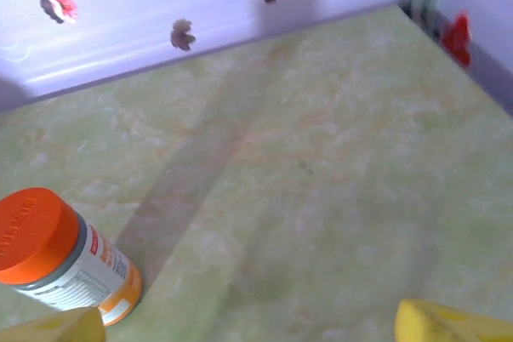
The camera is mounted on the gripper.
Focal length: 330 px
Q: side-to-side offset of the orange-capped pill bottle from fingertips
Reply in plain English.
A: It's 4.0 inches to the left.
Q: Would the orange-capped pill bottle remain out ahead of the end effector after it moves 2 inches forward? True or false?
A: true
